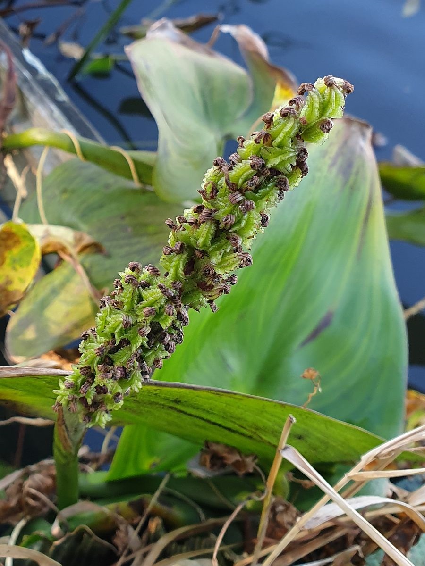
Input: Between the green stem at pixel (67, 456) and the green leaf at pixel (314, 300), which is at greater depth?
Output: The green leaf
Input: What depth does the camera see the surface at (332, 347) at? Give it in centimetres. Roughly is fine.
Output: 24 centimetres
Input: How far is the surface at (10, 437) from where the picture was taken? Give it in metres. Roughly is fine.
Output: 0.33 metres
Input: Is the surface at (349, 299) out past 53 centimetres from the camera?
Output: Nope
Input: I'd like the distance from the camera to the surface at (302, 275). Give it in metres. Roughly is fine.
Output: 0.25 metres
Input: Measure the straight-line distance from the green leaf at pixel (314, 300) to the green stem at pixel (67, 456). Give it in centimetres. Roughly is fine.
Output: 10 centimetres
